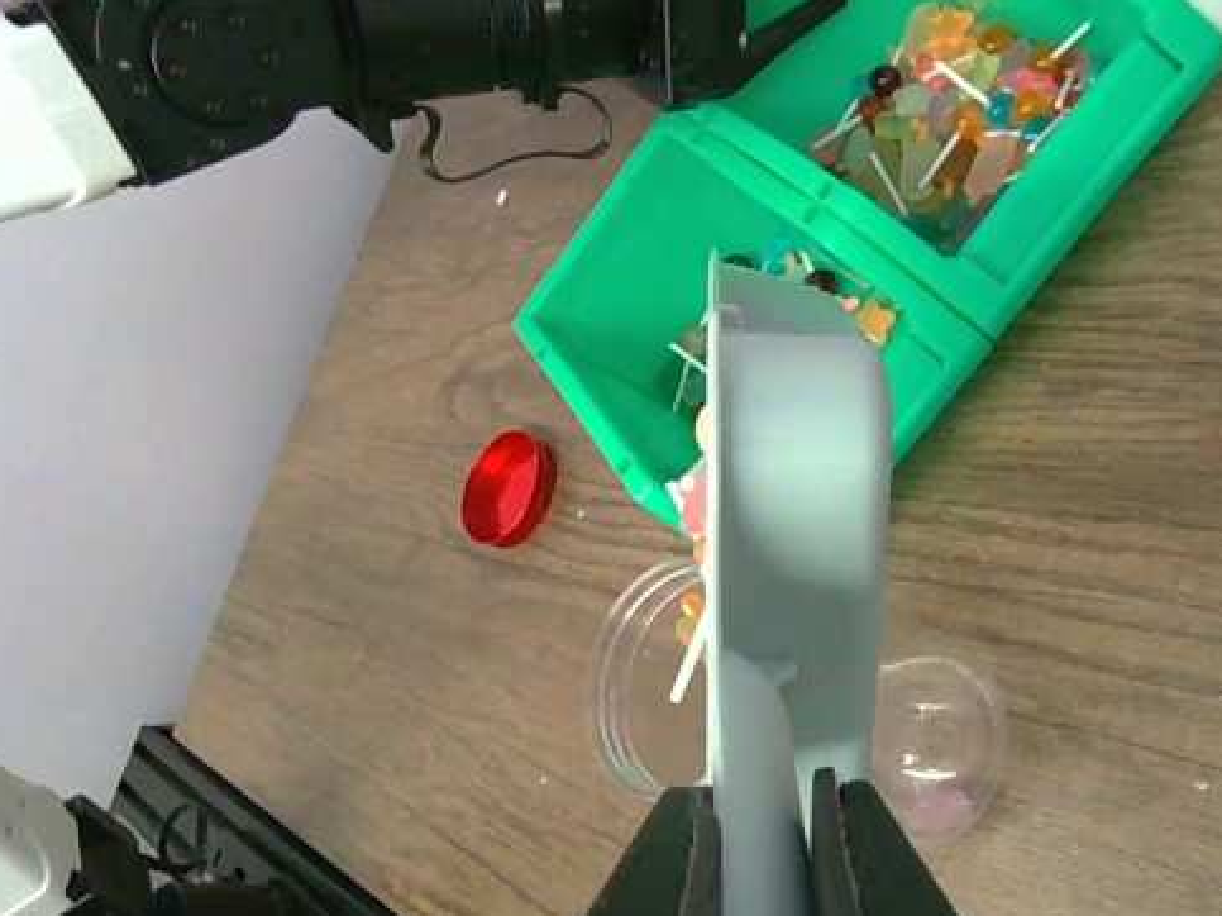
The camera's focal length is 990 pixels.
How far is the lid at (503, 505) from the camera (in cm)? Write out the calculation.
Real span ~ 6.4 cm
Edge pixels: (490, 545), (527, 432)
Span in the image = sqrt((527 - 490)**2 + (545 - 432)**2) = 119 px
Depth = focal length * real span / span in the image = 990 * 6.4 / 119 = 53.2 cm
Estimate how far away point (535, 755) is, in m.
0.463
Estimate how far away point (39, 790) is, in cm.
44.3
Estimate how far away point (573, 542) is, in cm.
49.6
